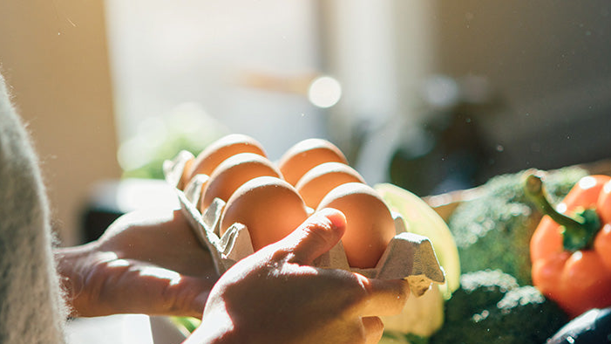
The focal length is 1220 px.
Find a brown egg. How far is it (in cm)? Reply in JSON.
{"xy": [264, 210], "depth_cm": 60.2}
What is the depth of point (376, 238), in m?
0.599
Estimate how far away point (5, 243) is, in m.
0.468
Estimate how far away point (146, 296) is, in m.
0.649
